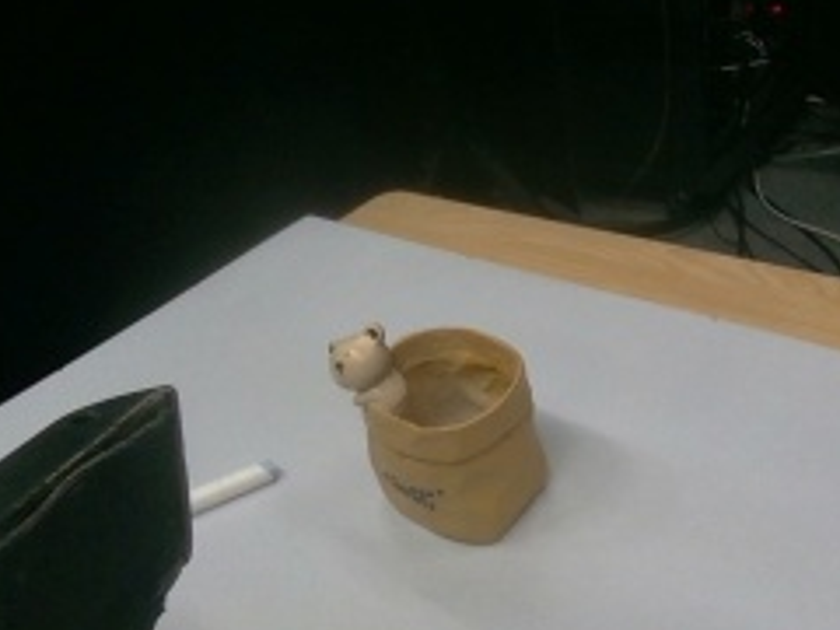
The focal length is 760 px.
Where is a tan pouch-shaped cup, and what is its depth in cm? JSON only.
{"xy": [456, 446], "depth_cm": 31.7}
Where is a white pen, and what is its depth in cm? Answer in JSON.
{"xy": [250, 477], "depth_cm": 41.2}
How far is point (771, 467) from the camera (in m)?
0.359
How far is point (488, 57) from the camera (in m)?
1.560
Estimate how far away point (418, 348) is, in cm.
36.4
